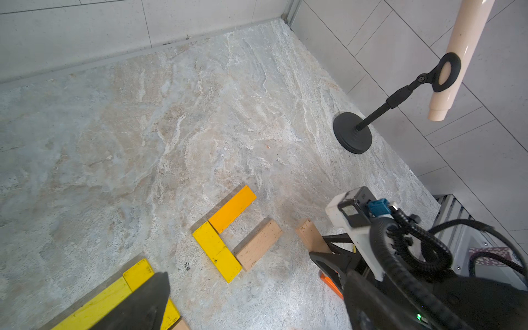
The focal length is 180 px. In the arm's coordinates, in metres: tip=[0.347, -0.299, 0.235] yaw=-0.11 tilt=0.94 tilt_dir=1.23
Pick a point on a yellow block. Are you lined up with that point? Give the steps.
Yellow block: pixel (217, 251)
Spot straight below the gripper: (212, 269)
Offset right in the picture ≈ 0.003 m
Offset up in the picture ≈ 0.024 m
Picture right, in the arm's axes = (cos(yaw), sin(yaw)) = (cos(-0.11), sin(-0.11)) = (0.994, -0.110)
Picture up, in the arm's axes = (-sin(yaw), cos(yaw)) = (0.110, 0.994)
Move = offset right * picture right + offset up * picture up = 0.003 * (0.994, -0.110) + 0.024 * (0.110, 0.994) = (0.006, 0.024) m
New position = tip + move = (0.347, -0.299) + (0.006, 0.024) = (0.353, -0.275) m
Length of the move = sqrt(0.006^2 + 0.024^2) = 0.025 m
Lined up (within 0.02 m)? 0.025 >= 0.02, so no
